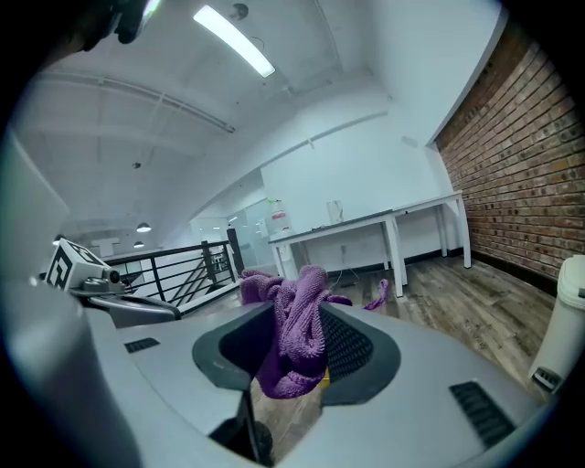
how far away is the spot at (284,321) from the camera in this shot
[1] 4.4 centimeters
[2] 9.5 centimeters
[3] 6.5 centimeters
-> 2
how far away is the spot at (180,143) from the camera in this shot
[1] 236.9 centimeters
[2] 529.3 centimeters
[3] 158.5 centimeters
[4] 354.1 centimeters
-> 1
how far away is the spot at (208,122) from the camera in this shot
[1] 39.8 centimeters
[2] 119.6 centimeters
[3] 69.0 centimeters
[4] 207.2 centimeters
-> 4
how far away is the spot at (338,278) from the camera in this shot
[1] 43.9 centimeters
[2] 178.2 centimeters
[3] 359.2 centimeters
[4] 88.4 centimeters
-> 2
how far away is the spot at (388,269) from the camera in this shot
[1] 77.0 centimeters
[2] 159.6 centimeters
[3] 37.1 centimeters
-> 2
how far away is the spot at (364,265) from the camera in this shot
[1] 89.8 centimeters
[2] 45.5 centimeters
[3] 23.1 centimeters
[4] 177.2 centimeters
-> 4
